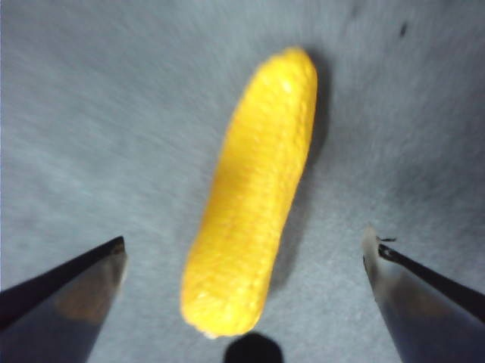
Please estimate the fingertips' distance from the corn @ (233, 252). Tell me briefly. Around 15 mm, I'd say.
